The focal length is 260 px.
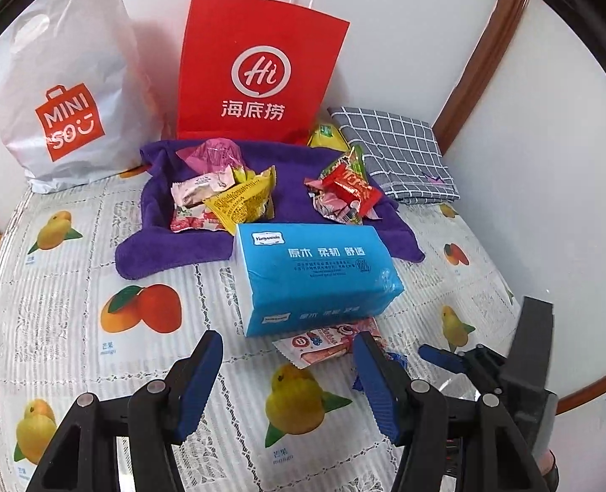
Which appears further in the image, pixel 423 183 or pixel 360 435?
pixel 423 183

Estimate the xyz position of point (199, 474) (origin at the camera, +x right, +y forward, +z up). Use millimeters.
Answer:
(-76, 124, -169)

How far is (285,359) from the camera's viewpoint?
0.216 meters

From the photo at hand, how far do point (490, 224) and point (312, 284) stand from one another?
662 mm

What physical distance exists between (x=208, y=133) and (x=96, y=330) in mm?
315

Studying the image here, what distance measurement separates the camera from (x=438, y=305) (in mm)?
323

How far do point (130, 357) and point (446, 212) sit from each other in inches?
25.04

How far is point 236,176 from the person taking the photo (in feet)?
1.026

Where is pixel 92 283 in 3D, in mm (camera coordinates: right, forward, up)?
(-212, 196, -32)

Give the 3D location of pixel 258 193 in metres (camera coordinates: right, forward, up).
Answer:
(-0.046, 0.265, 0.055)

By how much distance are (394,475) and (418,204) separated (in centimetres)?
48.3

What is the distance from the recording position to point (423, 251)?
394 millimetres

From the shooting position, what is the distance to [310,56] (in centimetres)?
30.8

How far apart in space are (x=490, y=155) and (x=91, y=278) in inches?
34.38

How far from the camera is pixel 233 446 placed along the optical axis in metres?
0.149

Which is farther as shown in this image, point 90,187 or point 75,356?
point 90,187

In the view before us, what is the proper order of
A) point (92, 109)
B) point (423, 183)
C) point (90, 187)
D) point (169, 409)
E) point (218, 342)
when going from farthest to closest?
point (423, 183), point (90, 187), point (92, 109), point (218, 342), point (169, 409)

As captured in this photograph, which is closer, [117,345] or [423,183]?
[117,345]

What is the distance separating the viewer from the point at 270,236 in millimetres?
227

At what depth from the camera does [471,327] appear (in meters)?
0.315

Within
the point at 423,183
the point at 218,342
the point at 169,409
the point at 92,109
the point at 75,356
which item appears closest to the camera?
the point at 169,409

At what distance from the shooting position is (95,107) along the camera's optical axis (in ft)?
0.677

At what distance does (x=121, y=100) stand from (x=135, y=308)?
25.4cm
